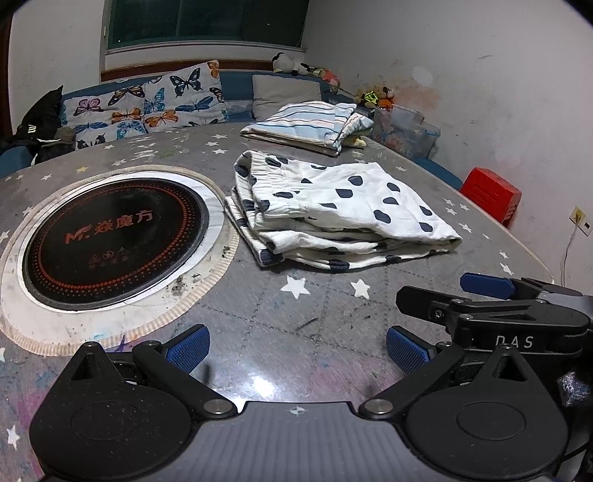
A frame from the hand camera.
Quick check: how far is the spot at pixel 488,280 from the spot at pixel 361,168? (in cm) Round it.

24cm

What's the depth of the spot at pixel 319,176 in this frame? (in cm) Round it.

33cm

Give me the range from the camera to the spot at pixel 441,139. (in cm) Round it.

158cm

Tell me how far into the scene the spot at pixel 361,168 sits, measured from the camera. (in cm) Round it.

38cm

Find the distance between the spot at pixel 276,270 and the camera. (in cm) Round it.

24cm

